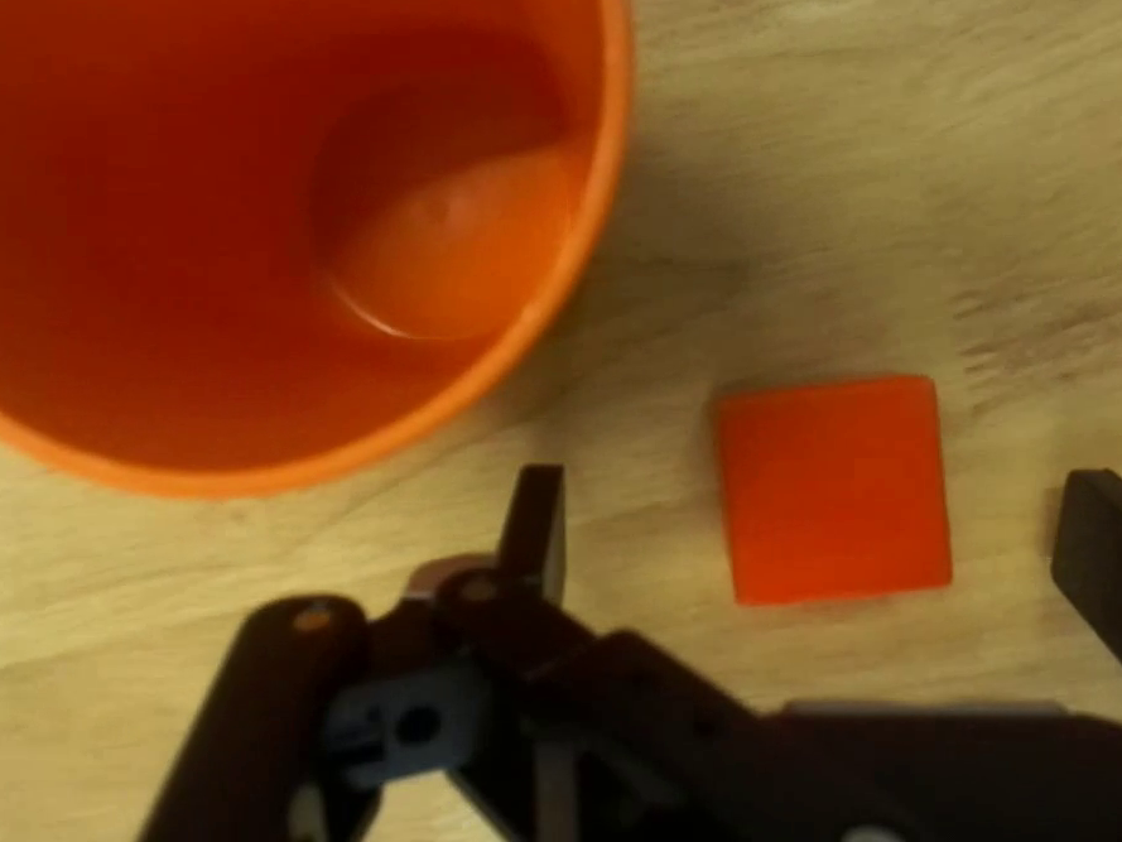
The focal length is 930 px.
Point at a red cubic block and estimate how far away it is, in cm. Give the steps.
Pixel: (836, 492)
Edges: (721, 501), (945, 480)
Size in pixels = sqrt((945 - 721)**2 + (501 - 480)**2) = 225 px
Actual size ~ 3.4 cm
Distance from the camera = focal length * actual size / size in pixels = 930 * 3.4 / 225 = 14.1 cm
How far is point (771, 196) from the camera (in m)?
0.164
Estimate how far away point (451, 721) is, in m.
0.115
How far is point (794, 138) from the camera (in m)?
0.163
